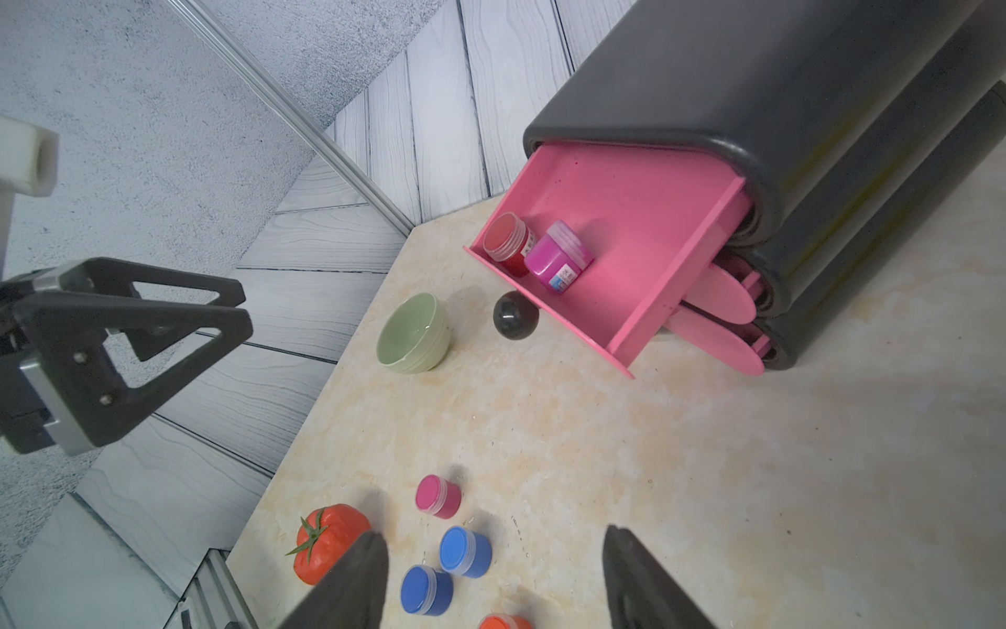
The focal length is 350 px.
Give an estimate of the overall length of the blue can near x=466, y=549.
A) 67 mm
B) 45 mm
B)
